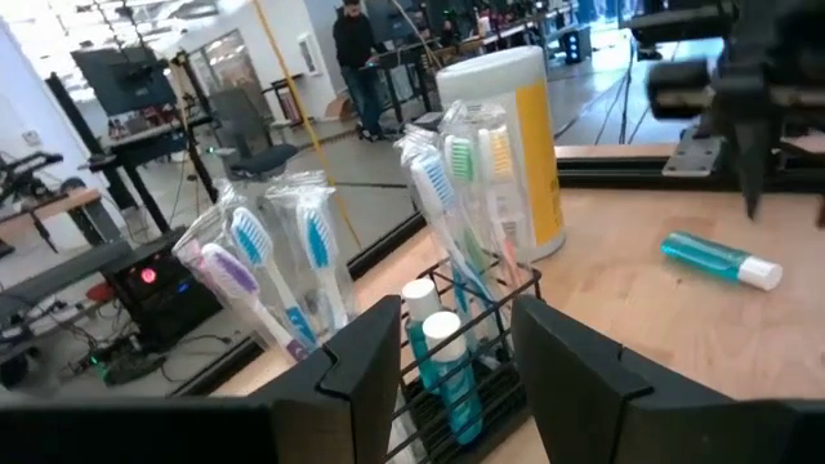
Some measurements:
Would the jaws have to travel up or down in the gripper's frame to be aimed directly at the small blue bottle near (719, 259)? down
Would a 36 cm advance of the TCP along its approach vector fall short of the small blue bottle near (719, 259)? no
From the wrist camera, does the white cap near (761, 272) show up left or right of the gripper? right
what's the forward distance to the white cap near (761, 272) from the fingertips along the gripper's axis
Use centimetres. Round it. 21 cm
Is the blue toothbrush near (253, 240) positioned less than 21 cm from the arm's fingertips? yes
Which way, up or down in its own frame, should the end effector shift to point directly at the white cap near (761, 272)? down
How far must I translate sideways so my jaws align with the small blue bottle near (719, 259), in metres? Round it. right by 0.25 m
